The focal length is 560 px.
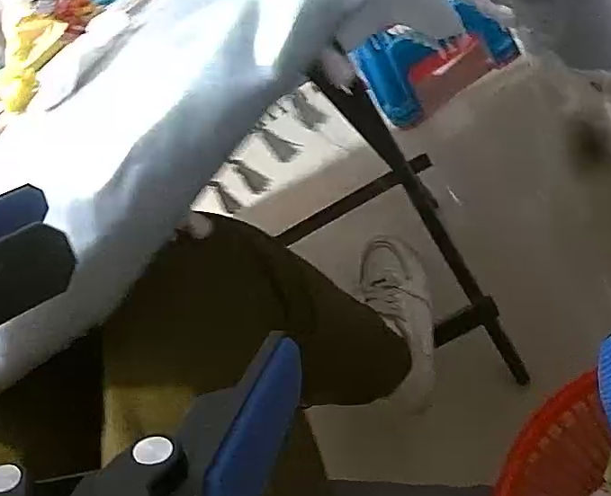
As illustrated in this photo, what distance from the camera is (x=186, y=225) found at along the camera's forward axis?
1.170 ft

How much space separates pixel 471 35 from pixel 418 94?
20.1 centimetres

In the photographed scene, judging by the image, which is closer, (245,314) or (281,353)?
(281,353)

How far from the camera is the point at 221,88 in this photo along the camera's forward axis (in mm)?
225

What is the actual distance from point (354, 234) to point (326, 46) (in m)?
0.823

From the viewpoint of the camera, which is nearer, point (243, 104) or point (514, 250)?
point (243, 104)

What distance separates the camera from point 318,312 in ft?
1.471

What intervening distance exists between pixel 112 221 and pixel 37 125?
0.653 ft

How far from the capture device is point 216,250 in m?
0.365

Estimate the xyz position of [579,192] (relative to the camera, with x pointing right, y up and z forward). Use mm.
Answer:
(506, 100, 935)

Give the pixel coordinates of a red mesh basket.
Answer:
[540,474]

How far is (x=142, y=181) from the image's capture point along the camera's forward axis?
243mm

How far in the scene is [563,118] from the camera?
3.504 ft

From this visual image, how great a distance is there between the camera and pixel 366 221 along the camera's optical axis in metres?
1.044

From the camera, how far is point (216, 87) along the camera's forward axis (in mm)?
225

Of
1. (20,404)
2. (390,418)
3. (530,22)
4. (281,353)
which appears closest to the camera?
(281,353)

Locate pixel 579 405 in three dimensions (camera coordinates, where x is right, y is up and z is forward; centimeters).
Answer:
(19.0, -11.9, 35.4)

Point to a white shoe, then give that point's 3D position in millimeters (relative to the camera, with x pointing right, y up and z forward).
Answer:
(400, 295), at (123, -62, 711)

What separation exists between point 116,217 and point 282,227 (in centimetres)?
110.1
